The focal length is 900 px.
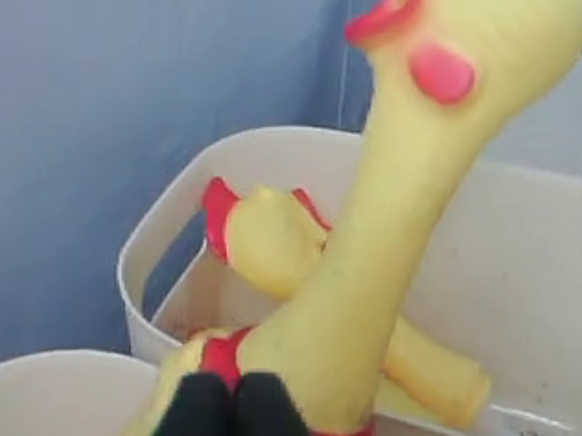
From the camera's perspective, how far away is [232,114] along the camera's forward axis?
0.77 meters

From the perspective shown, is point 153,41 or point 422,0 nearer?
point 422,0

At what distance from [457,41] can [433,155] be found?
2.8 cm

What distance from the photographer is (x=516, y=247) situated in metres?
0.46

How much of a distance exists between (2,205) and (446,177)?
37.6 cm

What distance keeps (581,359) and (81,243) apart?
331mm

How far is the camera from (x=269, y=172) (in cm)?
46.5

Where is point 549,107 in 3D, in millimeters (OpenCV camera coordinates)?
(224, -96, 808)

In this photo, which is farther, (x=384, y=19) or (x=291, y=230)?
(x=291, y=230)

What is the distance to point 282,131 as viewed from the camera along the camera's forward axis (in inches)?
18.26

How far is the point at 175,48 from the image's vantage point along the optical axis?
0.65m

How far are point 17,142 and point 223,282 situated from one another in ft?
0.58

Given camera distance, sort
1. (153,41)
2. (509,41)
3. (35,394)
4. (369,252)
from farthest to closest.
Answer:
(153,41) → (35,394) → (369,252) → (509,41)

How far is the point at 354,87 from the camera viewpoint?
0.98 meters

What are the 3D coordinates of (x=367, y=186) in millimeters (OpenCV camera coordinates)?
(19, -8, 228)

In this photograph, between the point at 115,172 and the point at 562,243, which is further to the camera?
the point at 115,172

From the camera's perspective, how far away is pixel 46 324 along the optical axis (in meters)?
0.62

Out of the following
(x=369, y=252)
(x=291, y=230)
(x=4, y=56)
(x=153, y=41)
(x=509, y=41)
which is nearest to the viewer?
(x=509, y=41)

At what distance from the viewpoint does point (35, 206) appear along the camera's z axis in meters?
0.56

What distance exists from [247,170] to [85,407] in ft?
0.56

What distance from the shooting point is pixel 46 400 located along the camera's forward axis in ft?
1.06

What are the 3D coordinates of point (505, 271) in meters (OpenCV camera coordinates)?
(0.107, 0.027, 0.467)

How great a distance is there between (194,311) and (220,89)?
0.33 m
